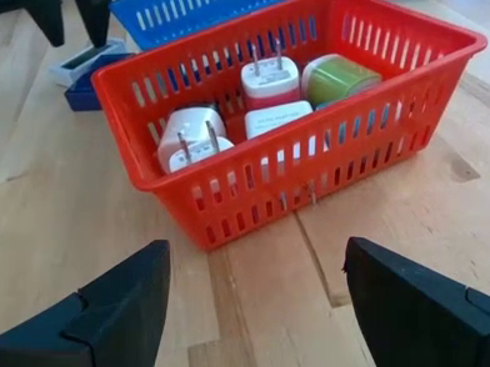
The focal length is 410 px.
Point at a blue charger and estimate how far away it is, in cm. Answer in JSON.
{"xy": [81, 95], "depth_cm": 30.2}
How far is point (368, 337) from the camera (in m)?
0.09
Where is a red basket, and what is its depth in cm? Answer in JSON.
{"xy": [228, 195], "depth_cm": 16.1}
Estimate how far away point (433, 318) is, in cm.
7.0
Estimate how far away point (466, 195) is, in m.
0.18
